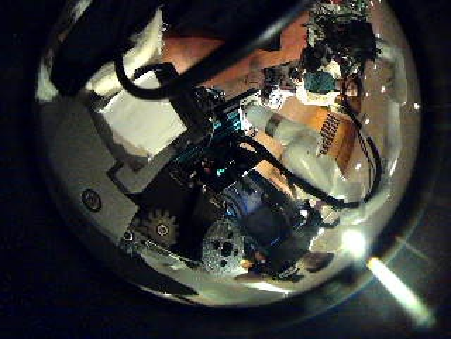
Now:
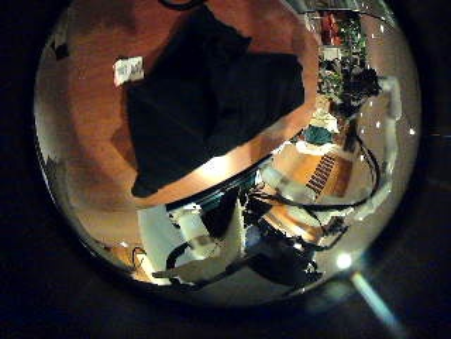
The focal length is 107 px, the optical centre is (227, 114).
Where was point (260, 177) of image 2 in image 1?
[245, 120]
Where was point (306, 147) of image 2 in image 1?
[308, 96]
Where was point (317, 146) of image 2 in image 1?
[321, 94]
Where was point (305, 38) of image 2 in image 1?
out of view
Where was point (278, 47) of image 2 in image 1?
out of view
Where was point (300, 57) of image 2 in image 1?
out of view
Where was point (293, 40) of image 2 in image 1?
out of view
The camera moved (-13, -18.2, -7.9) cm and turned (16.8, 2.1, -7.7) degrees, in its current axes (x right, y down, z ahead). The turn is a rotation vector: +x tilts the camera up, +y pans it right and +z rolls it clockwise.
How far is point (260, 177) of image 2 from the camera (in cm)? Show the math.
Match in image 1: (245, 120)
Lens distortion: too large to triangulate
Depth ≈ 52.7 cm
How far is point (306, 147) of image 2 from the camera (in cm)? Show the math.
Match in image 1: (308, 96)
Lens distortion: too large to triangulate
Depth ≈ 107.4 cm
